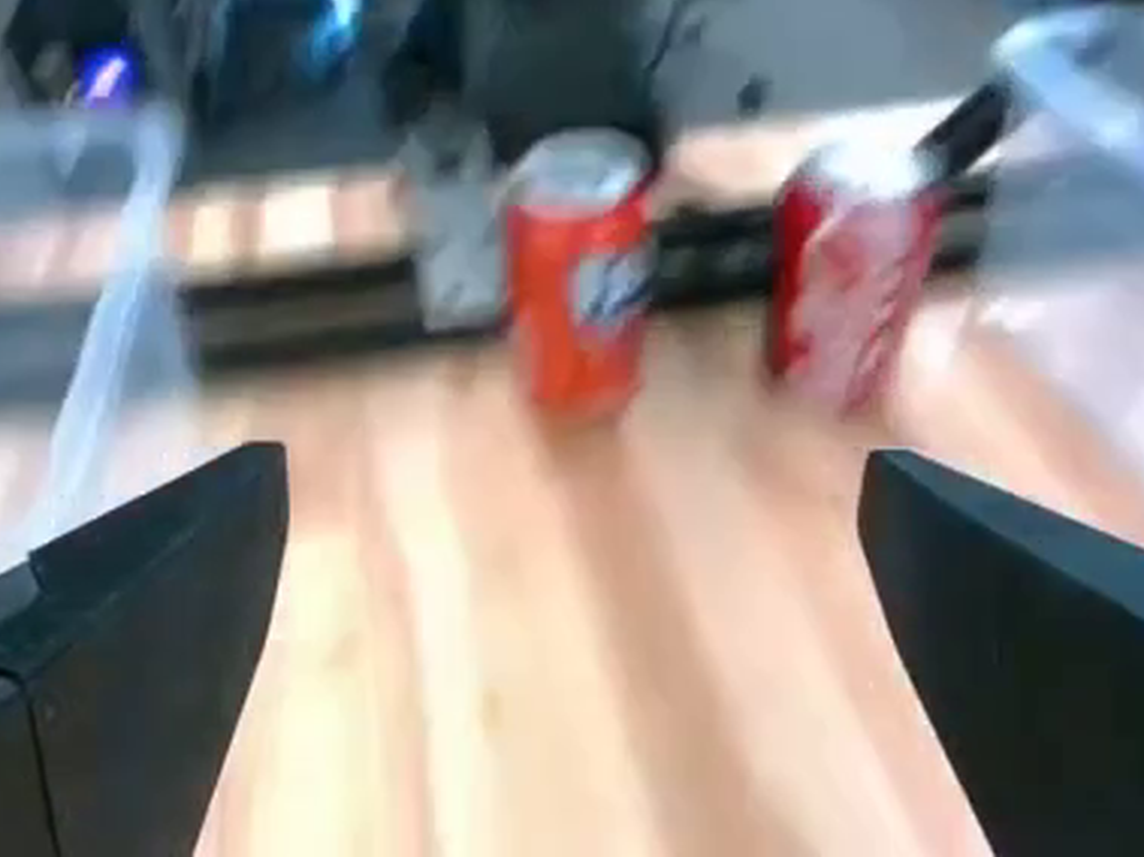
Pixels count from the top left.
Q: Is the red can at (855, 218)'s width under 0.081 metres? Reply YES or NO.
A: YES
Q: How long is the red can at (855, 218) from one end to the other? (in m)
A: 0.119
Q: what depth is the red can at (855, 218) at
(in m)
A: 0.401
